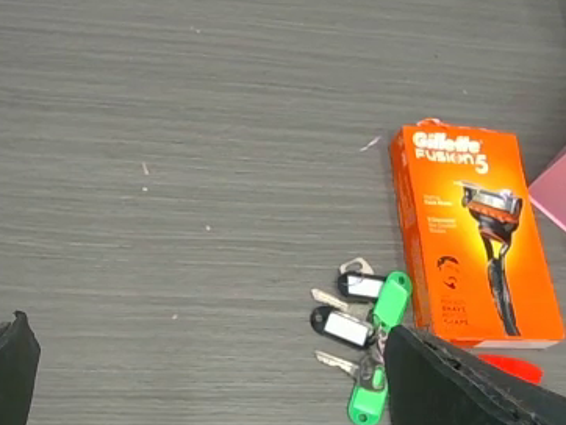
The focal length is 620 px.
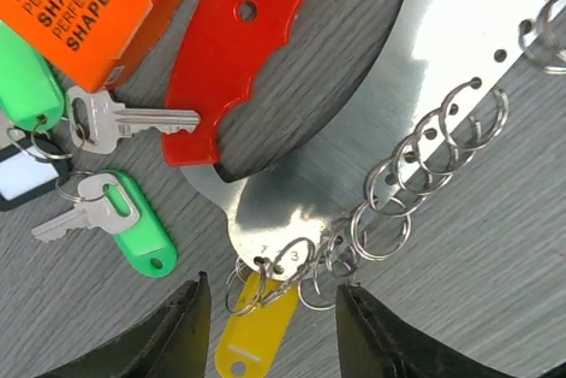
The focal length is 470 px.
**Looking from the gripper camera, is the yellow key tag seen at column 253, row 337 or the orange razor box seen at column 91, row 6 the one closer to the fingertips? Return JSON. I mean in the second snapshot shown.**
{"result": "yellow key tag"}

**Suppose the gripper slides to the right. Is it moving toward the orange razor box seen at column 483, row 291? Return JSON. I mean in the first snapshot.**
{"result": true}

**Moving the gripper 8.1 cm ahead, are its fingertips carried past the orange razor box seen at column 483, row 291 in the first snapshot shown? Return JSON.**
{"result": false}

